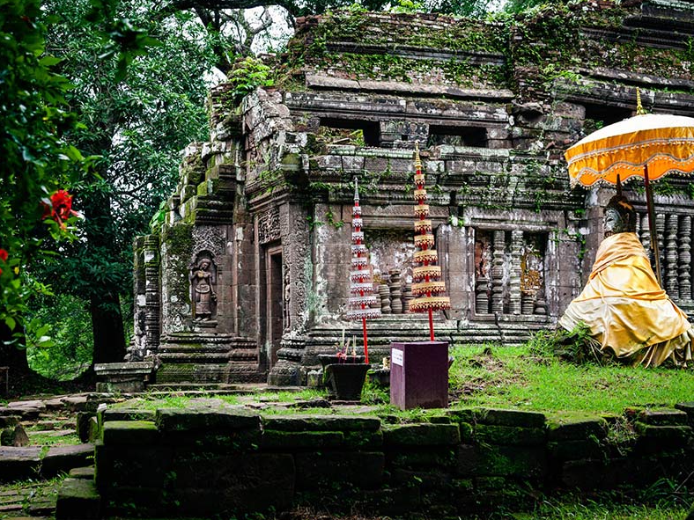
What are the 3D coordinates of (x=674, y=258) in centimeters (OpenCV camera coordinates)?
(511, -3, 1370)

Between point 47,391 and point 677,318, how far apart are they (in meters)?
14.7

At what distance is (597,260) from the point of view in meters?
11.4

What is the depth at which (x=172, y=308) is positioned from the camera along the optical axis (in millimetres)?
15223

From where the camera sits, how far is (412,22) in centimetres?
1699

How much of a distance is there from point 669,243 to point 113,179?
13221mm

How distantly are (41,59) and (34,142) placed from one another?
2.40ft

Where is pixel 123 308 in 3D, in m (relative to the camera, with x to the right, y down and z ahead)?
(-6.30, 1.37, 24.77)

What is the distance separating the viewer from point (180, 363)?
14787mm

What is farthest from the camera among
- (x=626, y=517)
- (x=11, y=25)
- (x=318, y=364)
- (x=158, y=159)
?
(x=158, y=159)

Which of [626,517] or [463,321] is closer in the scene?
[626,517]

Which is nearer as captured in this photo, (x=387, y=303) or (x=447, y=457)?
(x=447, y=457)

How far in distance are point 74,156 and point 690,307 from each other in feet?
36.0

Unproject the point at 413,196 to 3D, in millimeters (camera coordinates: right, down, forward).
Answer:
(978, -933, 12896)

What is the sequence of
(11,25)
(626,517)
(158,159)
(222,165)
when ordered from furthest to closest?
(158,159), (222,165), (626,517), (11,25)

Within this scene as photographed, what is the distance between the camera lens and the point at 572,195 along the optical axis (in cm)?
1370

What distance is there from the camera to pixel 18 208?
5.23m

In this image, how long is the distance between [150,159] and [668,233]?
11.7 m

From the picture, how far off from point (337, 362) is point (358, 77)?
7188 millimetres

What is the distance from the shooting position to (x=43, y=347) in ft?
17.9

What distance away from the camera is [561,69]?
16.9m

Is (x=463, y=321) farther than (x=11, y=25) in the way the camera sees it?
Yes

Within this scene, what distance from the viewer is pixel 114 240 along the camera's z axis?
69.7ft
